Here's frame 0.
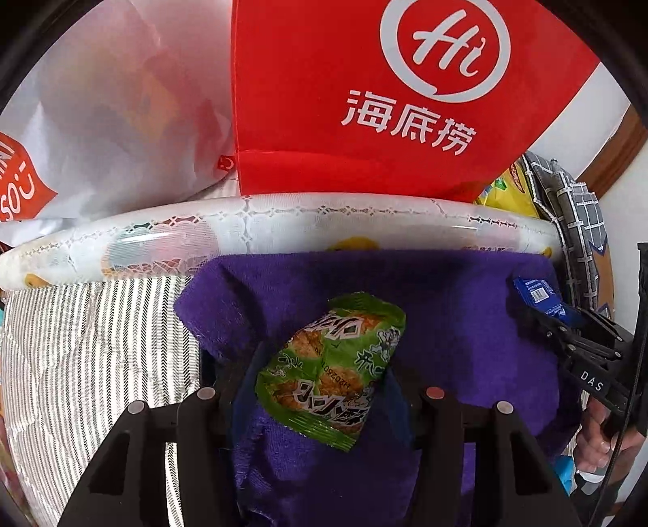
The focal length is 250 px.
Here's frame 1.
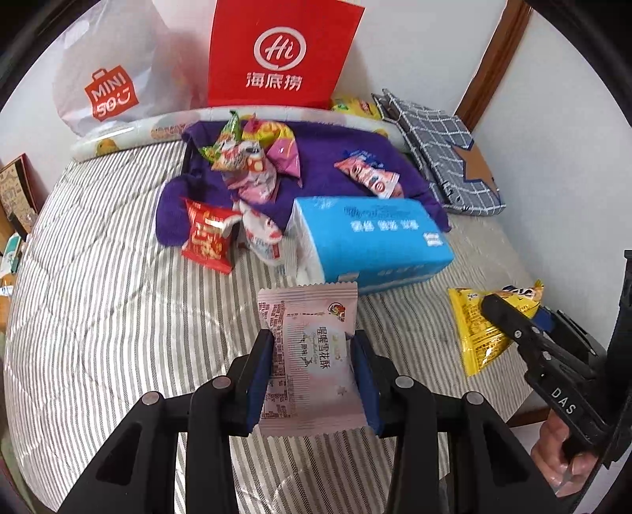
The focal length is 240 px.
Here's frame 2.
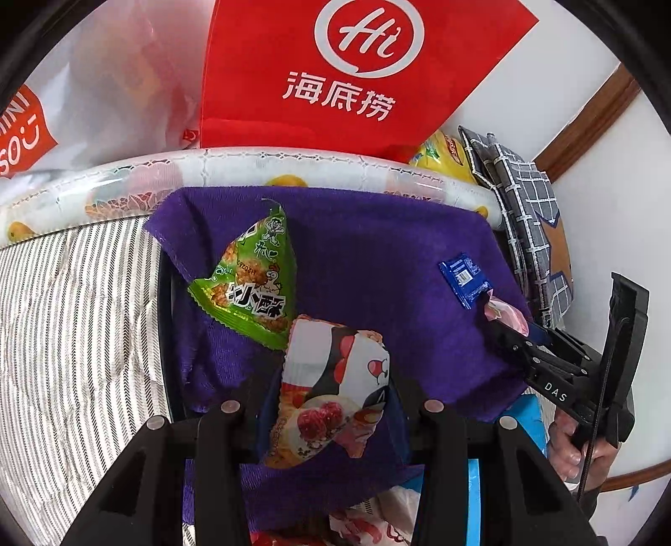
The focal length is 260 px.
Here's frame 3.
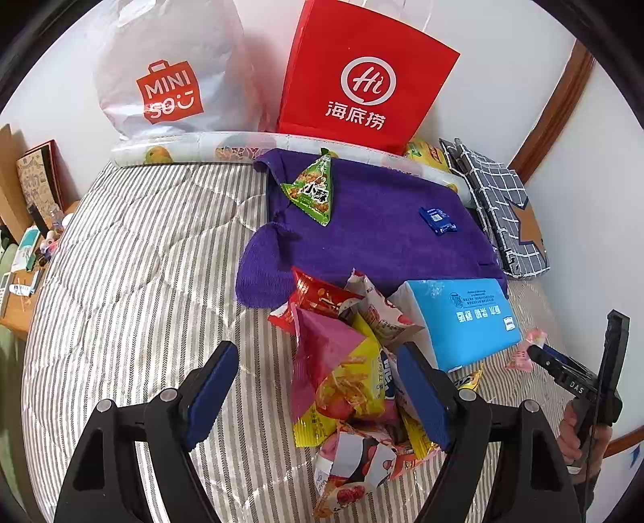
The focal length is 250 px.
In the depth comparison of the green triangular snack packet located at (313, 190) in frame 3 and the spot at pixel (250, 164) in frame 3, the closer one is the green triangular snack packet located at (313, 190) in frame 3.
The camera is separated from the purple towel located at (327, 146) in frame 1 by 36.5 cm.
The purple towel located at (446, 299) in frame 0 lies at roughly 17.4 cm from the camera.
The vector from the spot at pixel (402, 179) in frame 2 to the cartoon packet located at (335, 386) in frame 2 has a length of 19.6 cm.
